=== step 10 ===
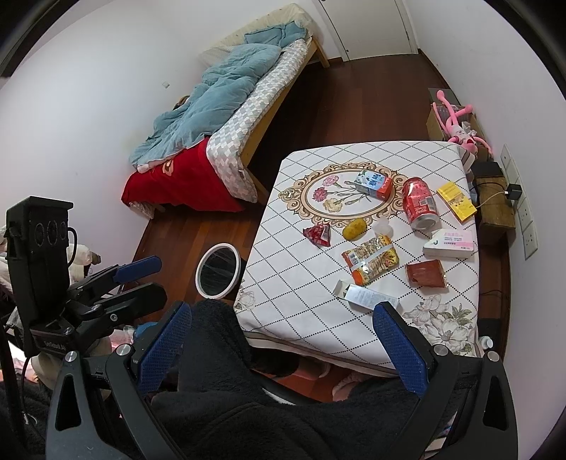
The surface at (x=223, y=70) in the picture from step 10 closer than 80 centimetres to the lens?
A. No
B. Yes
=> A.
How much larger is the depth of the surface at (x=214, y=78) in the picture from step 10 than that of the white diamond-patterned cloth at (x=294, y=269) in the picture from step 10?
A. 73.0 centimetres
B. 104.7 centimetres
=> B.
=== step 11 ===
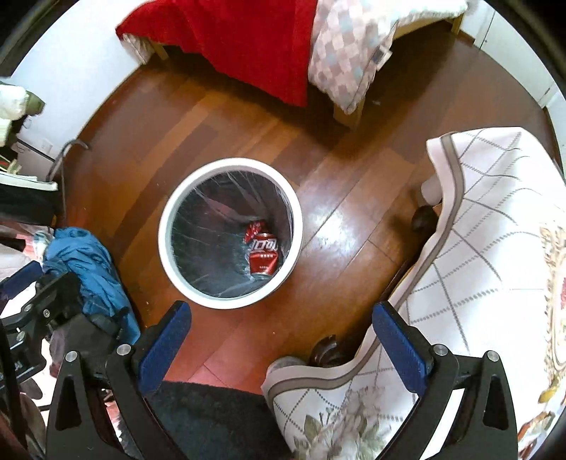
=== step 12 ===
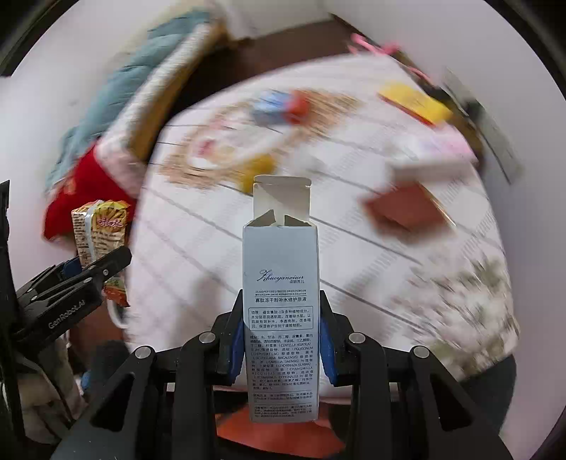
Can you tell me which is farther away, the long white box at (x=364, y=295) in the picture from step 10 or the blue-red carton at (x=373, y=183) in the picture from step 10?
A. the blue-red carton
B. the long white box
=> A.
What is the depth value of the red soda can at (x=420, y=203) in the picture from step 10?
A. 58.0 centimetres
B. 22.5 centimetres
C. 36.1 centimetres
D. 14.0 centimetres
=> C.
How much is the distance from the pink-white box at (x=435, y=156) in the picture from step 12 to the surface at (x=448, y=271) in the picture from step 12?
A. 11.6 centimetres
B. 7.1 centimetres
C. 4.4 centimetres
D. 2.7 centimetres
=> A.
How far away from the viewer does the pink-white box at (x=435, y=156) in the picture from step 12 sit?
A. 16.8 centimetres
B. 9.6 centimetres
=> A.
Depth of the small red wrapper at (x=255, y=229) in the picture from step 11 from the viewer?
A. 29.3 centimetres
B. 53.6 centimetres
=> B.
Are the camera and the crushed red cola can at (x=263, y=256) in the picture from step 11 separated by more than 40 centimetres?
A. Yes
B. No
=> A.
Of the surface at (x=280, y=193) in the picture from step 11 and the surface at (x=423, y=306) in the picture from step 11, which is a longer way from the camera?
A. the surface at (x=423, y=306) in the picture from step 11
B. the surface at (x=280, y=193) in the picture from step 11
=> B.
